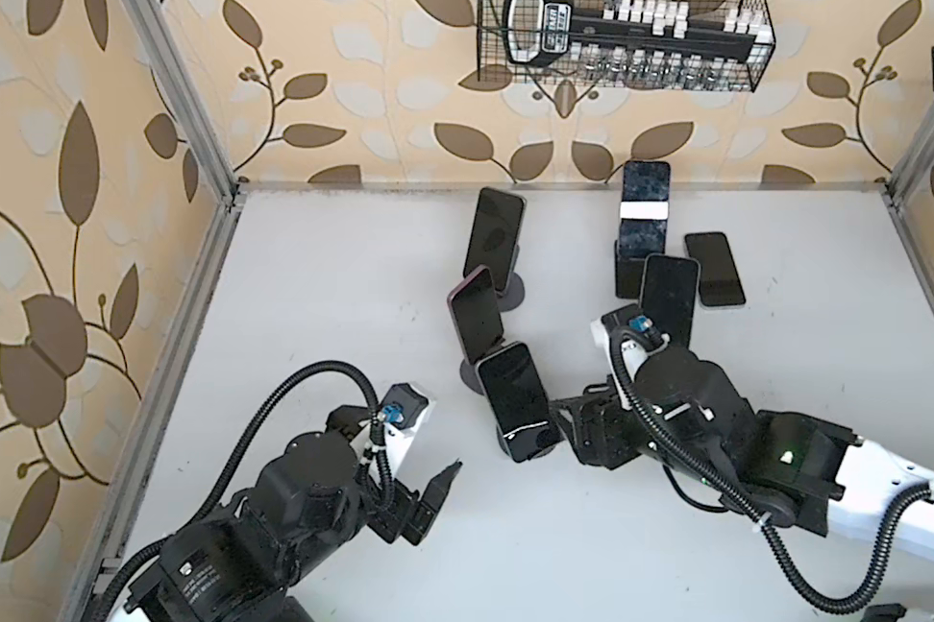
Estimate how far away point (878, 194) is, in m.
1.233
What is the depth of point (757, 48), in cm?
85.2
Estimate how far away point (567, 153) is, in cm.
122.2
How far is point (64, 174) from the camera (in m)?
0.845
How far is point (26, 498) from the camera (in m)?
0.783
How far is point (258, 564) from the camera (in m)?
0.537
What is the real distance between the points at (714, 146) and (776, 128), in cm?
10.3
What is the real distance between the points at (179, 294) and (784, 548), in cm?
98.8
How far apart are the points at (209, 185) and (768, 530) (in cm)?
107.2
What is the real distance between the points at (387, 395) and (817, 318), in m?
0.724
